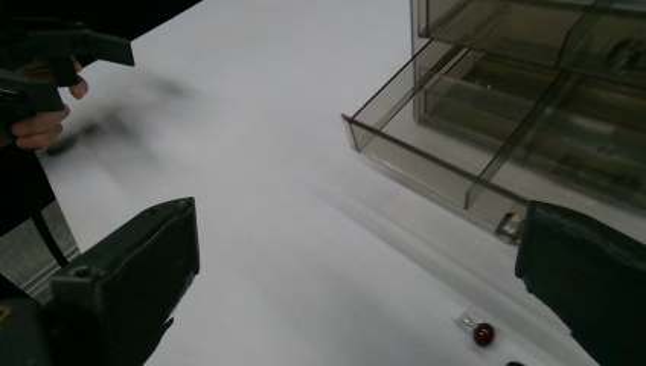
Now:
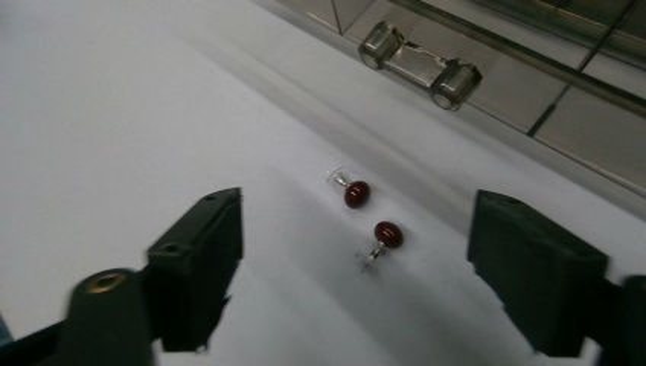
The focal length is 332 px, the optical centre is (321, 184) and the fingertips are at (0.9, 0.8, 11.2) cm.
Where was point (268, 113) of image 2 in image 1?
[393, 257]
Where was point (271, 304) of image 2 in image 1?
out of view
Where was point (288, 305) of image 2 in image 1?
out of view
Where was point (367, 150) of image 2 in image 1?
[484, 295]
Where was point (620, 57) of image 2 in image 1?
out of view
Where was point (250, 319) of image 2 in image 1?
out of view
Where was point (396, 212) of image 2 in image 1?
[518, 352]
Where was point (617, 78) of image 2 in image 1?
out of view
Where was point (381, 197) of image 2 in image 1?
[503, 337]
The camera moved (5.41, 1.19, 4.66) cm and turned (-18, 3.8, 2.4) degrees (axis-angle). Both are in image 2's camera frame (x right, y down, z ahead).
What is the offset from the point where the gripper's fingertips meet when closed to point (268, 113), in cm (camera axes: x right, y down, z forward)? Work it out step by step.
Same point in image 1: (393, 257)
Lens distortion: small
Corrected for the turn = (393, 257) rotated by (18, -3.8, -2.4) degrees = (370, 149)
Parallax in x = 370 - 268 = 102 px
Pixels from centre = 370 - 321 = 49 px
Depth = (focal length * move right - pixels from centre * move ahead) / parallax = (332 * 5.41 - 49 * 4.66) / 102 = (1796.12 - 228.34) / 102 = 1567.78 / 102 = 15.4 cm
Right of the camera = (x - centre x) * depth / focal length = (268 - 321) * 15.4 / 332 = -2.5 cm
Down from the camera = (y - centre y) * depth / focal length = (113 - 184) * 15.4 / 332 = -3.3 cm
From the fingertips = (right, down, depth) - fingertips = (-2.5, -3.3, 15.4) - (0.9, 0.8, 11.2) = (-3.4, -4.1, 4.2) cm
Between the fingers? no
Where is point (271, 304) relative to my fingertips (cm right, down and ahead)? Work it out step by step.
Same point in image 1: out of view, so can't triangulate
Depth ~ 12.7 cm
Right of the camera = (x - centre x) * depth / focal length = (271 - 321) * 12.7 / 332 = -1.9 cm
Down from the camera = (y - centre y) * depth / focal length = (304 - 184) * 12.7 / 332 = 4.6 cm
From the fingertips = (right, down, depth) - fingertips = (-1.9, 4.6, 12.7) - (0.9, 0.8, 11.2) = (-2.8, 3.8, 1.5) cm
Between the fingers? no
